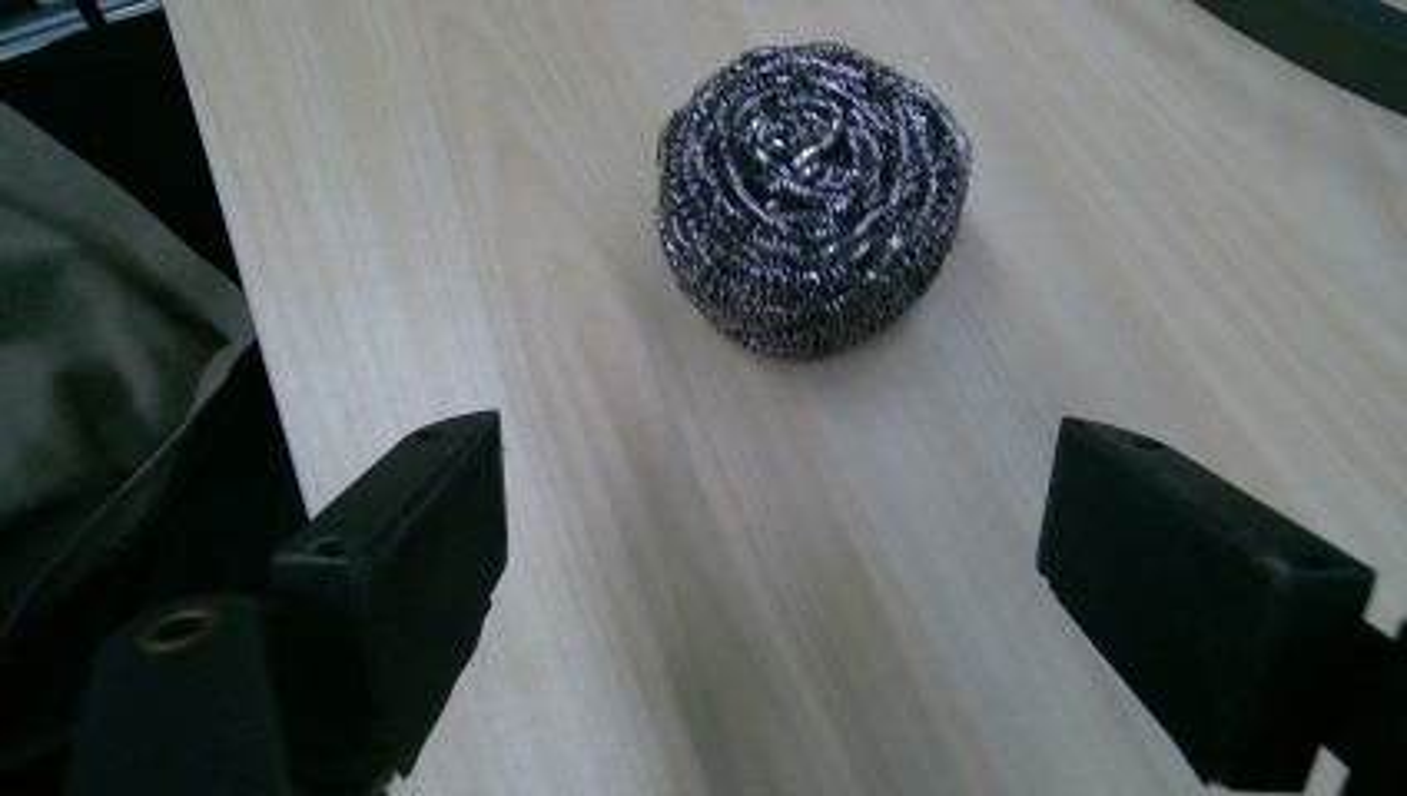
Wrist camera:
Tell me the distance from the camera to the round steel-wool scourer.
=> 5.1 inches
Planning a pinch grasp: is the round steel-wool scourer narrower than the 1.1 inches finger gap?
=> No
